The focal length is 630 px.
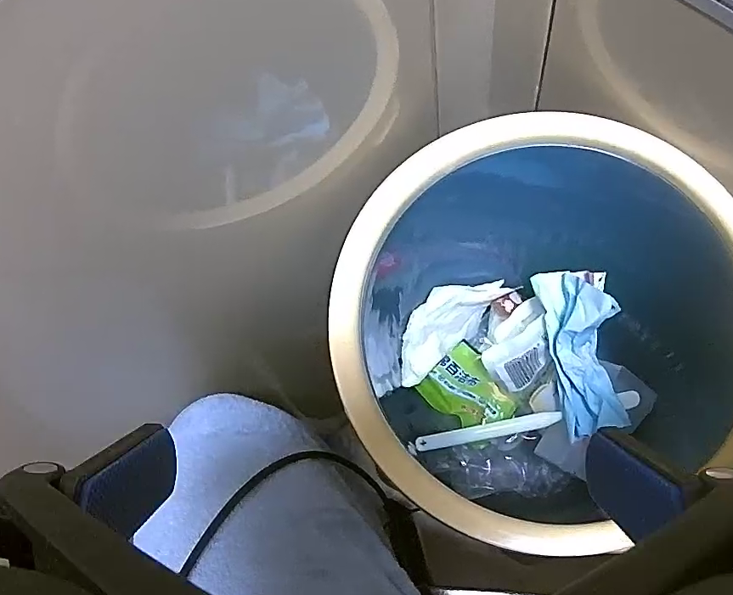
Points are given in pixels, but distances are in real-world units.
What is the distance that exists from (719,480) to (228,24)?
0.230 metres

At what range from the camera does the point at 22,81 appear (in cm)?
17.1

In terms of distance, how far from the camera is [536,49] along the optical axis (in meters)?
0.419

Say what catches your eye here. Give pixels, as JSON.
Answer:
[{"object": "white tissue", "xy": [442, 321]}, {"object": "crumpled blue tissue", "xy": [578, 367]}, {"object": "green wrapper", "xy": [468, 393]}]

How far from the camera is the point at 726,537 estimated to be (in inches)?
2.89

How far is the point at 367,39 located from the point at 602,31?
157mm

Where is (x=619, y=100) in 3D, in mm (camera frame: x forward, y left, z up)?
(403, -174, 136)

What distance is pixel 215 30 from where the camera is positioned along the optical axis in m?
0.230

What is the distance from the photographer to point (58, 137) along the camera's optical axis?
0.199 meters

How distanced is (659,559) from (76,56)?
0.207 meters

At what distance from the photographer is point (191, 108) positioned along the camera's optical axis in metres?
0.250

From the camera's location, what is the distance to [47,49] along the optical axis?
6.78 inches

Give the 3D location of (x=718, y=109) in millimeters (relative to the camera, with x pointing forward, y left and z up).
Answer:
(343, -218, 116)

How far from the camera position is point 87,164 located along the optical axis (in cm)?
21.9

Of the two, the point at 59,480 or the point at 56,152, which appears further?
the point at 56,152

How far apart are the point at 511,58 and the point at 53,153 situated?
34.9 centimetres

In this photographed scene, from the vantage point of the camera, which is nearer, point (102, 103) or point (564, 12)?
point (102, 103)

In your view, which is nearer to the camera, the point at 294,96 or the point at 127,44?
the point at 127,44
